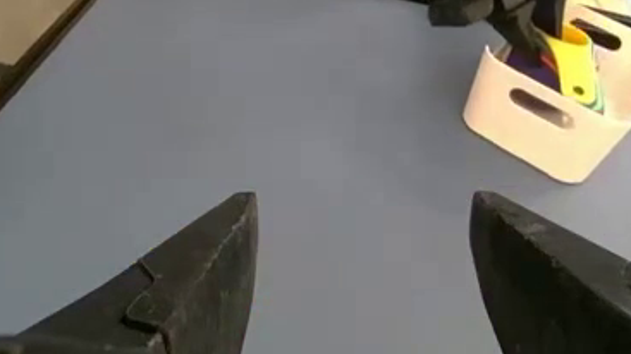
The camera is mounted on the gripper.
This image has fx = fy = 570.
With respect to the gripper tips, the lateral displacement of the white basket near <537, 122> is 6.4 in right.
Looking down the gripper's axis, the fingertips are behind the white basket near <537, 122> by 13.9 in.
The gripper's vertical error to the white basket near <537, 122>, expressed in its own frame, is 4.1 in down.
